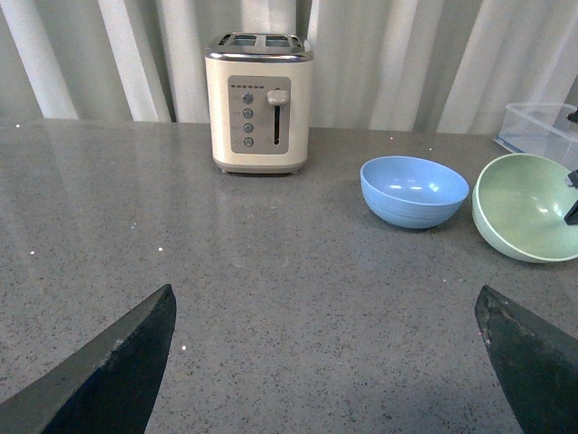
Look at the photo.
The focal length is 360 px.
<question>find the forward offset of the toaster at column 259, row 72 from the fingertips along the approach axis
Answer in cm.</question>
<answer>43.7 cm.</answer>
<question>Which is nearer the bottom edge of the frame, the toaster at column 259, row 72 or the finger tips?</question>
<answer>The finger tips.</answer>
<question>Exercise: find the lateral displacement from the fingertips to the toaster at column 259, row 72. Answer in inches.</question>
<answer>Left 1.8 in.</answer>
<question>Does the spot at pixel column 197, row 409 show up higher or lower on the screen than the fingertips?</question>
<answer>Lower.</answer>
